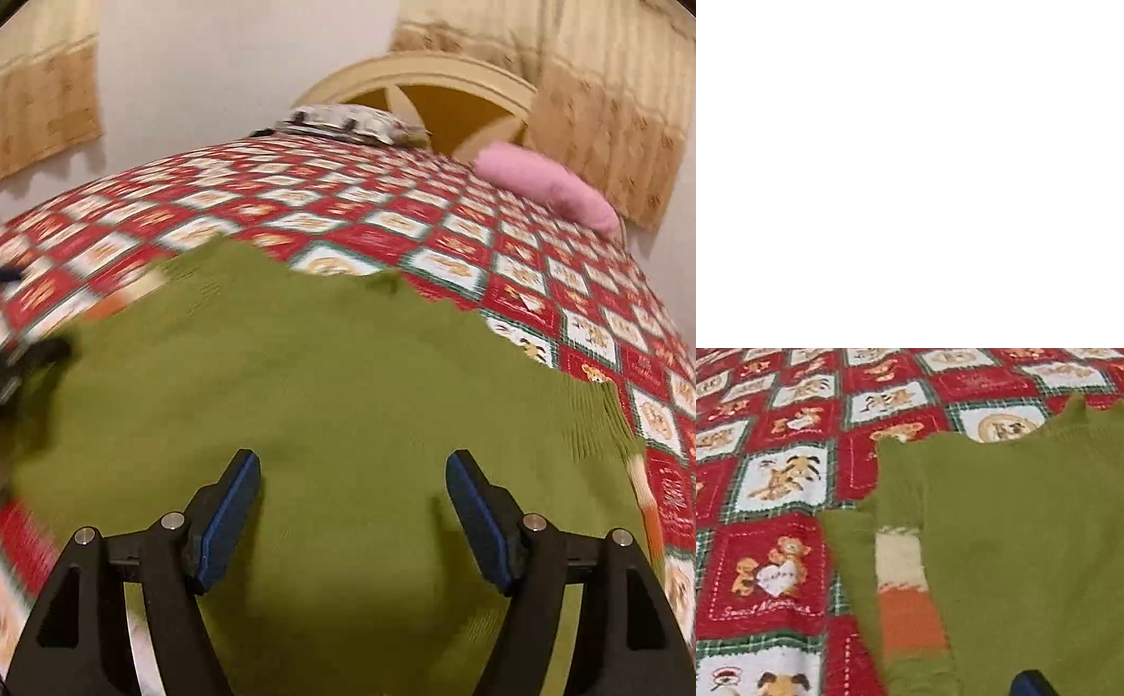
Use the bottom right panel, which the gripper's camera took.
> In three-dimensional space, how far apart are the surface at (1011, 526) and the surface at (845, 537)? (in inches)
About 3.7 in.
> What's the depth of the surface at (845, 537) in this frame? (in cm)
About 22.8 cm.
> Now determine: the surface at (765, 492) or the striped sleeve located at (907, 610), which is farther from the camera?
The surface at (765, 492).
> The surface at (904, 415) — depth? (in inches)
About 14.0 in.
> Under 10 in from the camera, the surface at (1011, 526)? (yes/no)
Yes.
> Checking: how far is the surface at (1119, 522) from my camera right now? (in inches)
About 7.9 in.
